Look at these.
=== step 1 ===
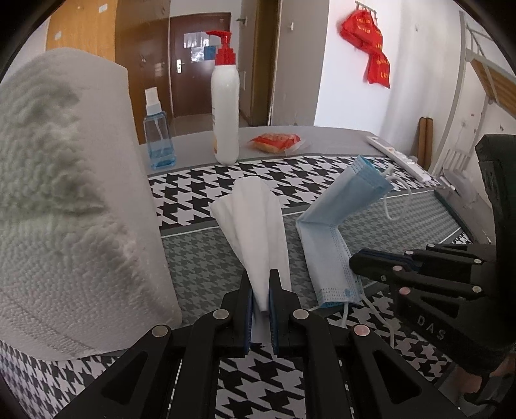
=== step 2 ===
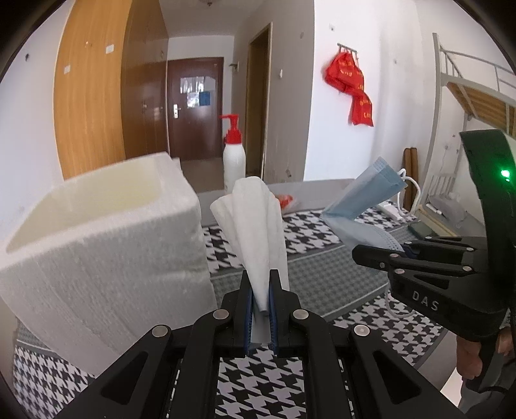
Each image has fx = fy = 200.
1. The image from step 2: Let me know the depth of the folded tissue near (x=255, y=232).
Roughly 125 millimeters from the viewpoint.
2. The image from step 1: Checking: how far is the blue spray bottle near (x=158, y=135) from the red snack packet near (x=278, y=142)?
The distance is about 187 millimeters.
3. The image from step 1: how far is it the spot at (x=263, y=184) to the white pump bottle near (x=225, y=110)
Estimated: 135 millimeters.
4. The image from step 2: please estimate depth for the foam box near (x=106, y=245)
Approximately 76 millimeters.
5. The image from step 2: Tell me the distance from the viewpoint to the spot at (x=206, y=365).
Close to 50 millimeters.
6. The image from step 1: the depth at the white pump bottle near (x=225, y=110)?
About 223 millimeters from the camera.
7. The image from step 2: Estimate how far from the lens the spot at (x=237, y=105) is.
The camera is 2819 millimeters from the spot at (x=237, y=105).
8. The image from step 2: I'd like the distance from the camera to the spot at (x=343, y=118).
The spot at (x=343, y=118) sits about 1273 millimeters away.
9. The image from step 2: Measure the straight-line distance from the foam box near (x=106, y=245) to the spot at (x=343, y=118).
Looks like 1622 millimeters.
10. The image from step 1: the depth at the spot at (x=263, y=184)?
Somewhere near 165 millimeters.
